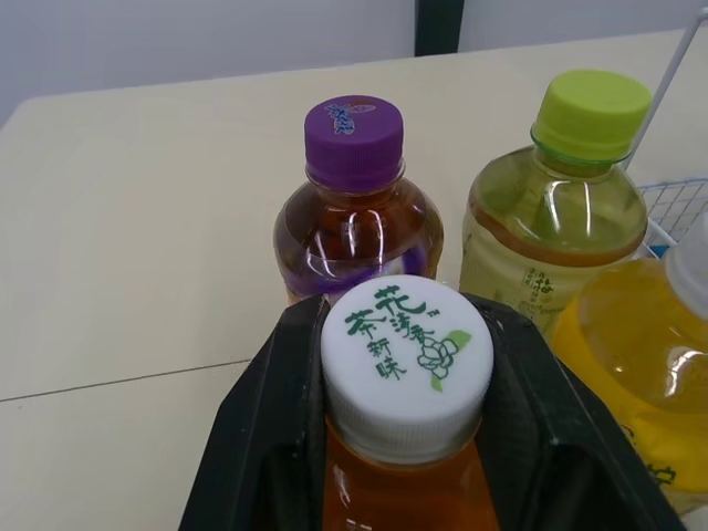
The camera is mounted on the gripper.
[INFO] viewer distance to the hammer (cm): not found
[INFO] the white printed cap located at x=406, y=358-to-spot at x=597, y=240 depth gap (cm): 7.1
